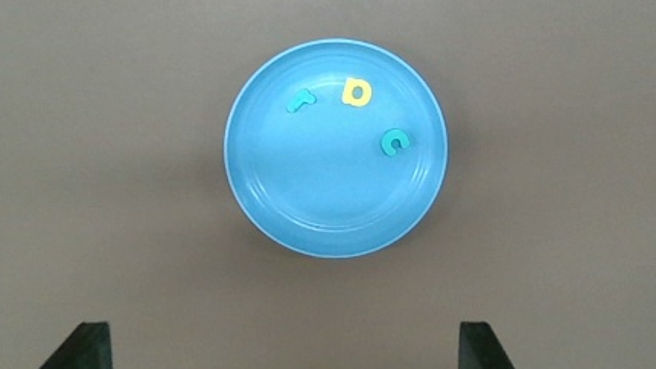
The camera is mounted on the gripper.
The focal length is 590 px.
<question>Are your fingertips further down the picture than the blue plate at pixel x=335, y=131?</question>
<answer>Yes.</answer>
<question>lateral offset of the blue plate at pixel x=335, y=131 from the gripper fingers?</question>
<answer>Estimate: 2.0 cm right.</answer>
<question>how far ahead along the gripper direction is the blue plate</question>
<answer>Close to 37.7 cm.</answer>
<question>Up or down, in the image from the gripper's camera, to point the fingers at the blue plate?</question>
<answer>Shift up.</answer>
